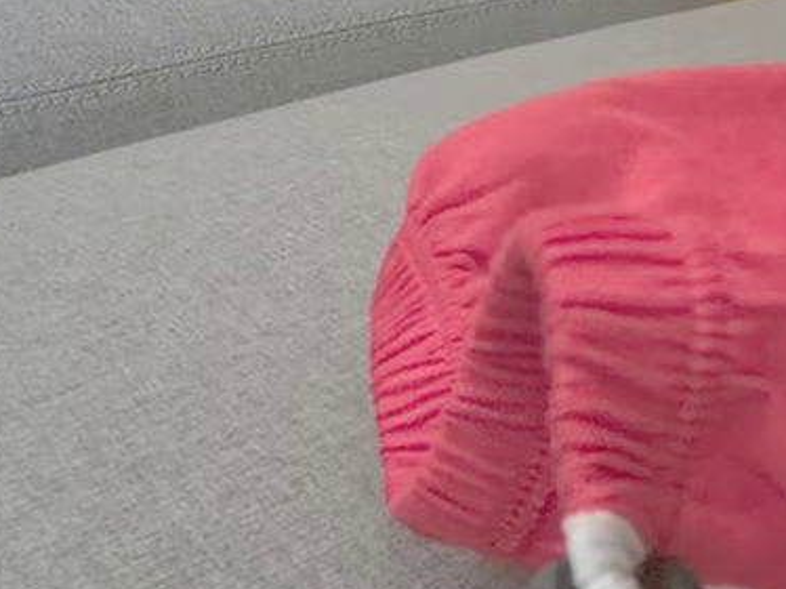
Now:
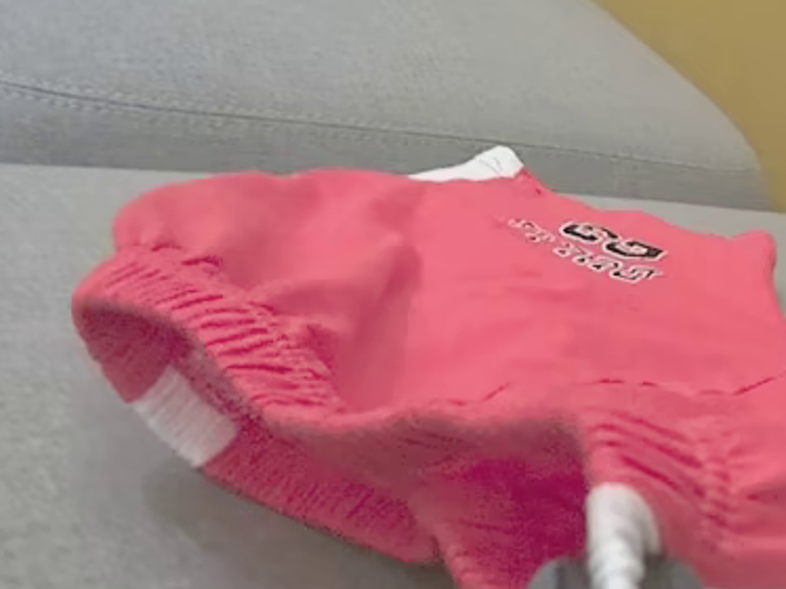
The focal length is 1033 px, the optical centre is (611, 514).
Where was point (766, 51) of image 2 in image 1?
out of view
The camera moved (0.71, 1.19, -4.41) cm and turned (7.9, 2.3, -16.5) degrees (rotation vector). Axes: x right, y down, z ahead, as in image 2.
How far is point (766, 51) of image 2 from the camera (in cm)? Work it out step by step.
In image 1: out of view, so can't triangulate
Depth: about 79.6 cm
